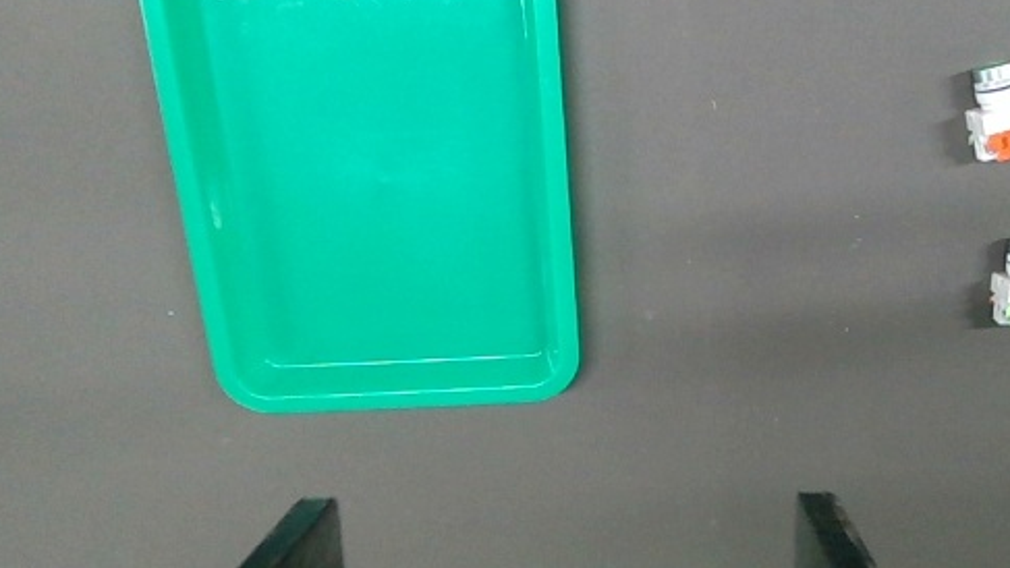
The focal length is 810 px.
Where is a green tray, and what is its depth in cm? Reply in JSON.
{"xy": [359, 73], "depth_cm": 54.6}
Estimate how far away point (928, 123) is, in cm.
56.1
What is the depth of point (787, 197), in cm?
57.4
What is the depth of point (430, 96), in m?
0.551
